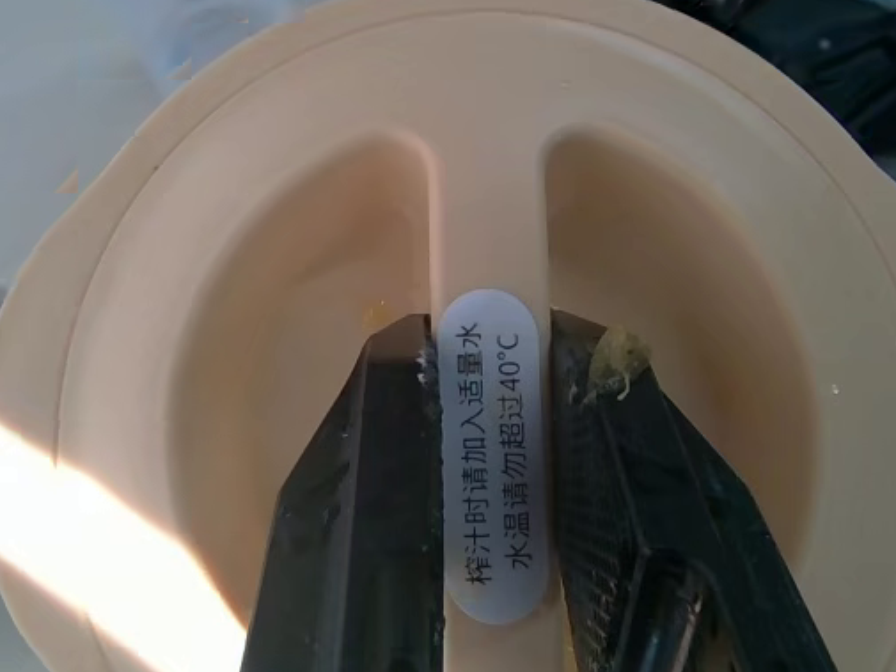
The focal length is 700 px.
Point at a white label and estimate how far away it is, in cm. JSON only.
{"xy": [495, 525], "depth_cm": 8.4}
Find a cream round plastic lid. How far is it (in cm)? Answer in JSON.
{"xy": [566, 146], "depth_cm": 10.6}
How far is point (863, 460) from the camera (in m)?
0.092
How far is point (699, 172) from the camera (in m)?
0.104
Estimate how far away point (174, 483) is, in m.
0.099
